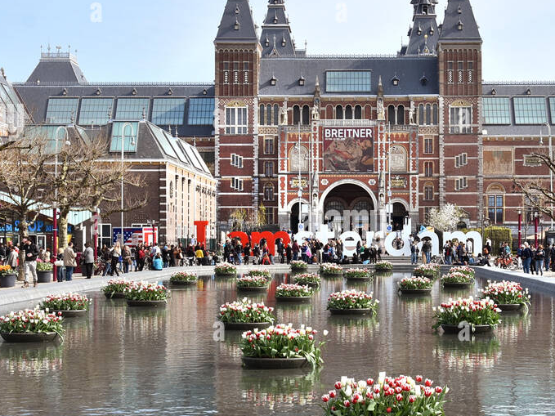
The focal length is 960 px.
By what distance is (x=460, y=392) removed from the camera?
1046cm

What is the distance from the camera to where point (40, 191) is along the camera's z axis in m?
53.6

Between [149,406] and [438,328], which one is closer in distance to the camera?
[149,406]

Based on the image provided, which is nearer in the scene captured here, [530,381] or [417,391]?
[417,391]

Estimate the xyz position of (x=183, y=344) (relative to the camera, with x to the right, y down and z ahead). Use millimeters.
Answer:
(-1513, 2203, 15575)

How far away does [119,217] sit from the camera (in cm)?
7063

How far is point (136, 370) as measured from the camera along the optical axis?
1257cm

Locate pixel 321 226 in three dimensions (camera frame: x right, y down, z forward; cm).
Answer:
(357, 152, 7785)

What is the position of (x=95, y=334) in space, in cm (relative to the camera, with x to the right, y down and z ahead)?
(-326, 228, 1745)

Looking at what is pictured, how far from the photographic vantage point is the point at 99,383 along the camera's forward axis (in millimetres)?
11418

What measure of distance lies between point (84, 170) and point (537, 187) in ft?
74.6

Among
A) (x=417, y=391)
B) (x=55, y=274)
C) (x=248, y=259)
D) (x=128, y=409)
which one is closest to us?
(x=417, y=391)

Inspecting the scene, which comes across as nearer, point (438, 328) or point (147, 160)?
point (438, 328)

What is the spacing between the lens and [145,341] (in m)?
16.2

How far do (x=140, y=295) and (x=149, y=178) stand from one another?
4558 centimetres

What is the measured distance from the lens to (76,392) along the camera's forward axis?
10.7 meters

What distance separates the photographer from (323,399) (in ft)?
26.1

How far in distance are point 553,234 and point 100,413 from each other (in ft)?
208

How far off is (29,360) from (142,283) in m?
12.0

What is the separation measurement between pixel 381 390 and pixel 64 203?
3680 centimetres

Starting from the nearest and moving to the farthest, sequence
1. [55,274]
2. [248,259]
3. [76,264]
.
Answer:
[55,274]
[76,264]
[248,259]

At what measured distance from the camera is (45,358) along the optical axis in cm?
1381

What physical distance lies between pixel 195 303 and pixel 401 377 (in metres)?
17.9
